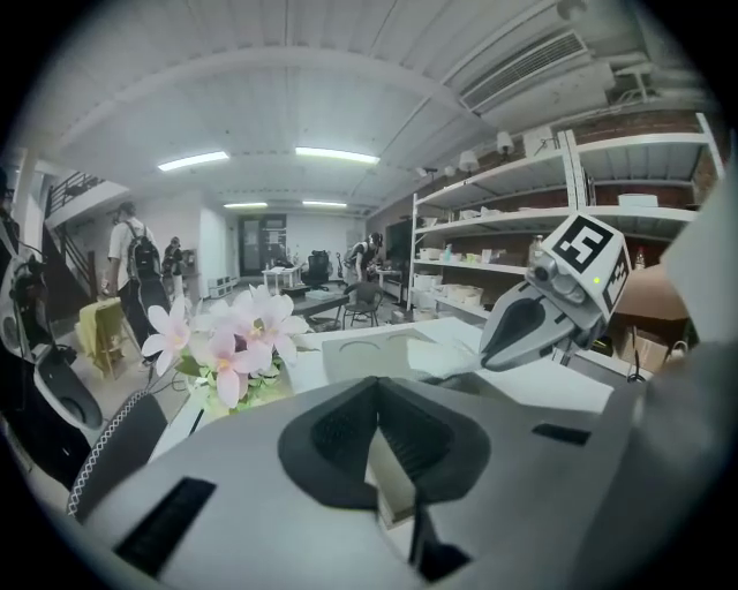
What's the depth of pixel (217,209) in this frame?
Depth: 139.8 in.

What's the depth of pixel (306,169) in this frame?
Depth: 121.5 in.

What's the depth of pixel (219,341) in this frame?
Depth: 4.6 in.

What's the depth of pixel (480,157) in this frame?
Depth: 74.5 in.

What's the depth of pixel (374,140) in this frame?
Depth: 86.0 in.

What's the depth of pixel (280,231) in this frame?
Depth: 200.5 in.

